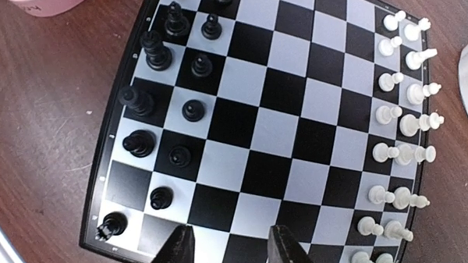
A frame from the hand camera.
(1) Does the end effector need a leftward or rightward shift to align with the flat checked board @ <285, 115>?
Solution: right
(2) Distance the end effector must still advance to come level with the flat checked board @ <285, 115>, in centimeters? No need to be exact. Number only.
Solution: 11
